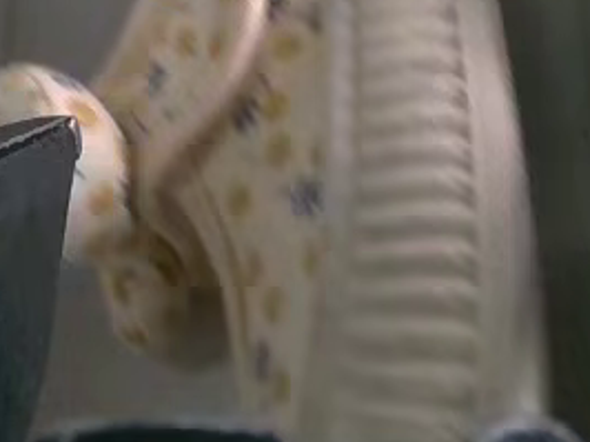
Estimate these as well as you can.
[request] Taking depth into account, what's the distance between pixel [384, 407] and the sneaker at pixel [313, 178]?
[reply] 3.4 cm
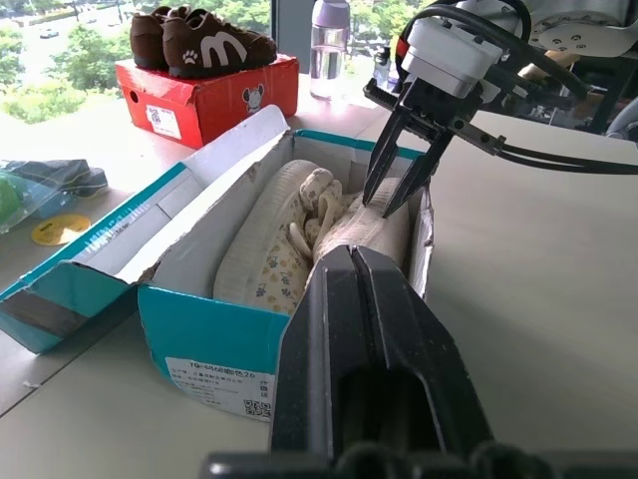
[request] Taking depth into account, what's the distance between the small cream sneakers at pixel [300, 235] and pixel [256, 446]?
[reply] 13.1 cm
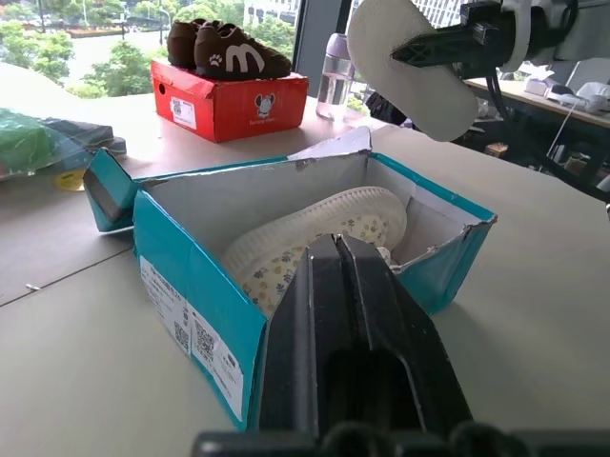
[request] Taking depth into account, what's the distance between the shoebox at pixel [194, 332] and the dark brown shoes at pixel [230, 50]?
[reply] 42.8 cm
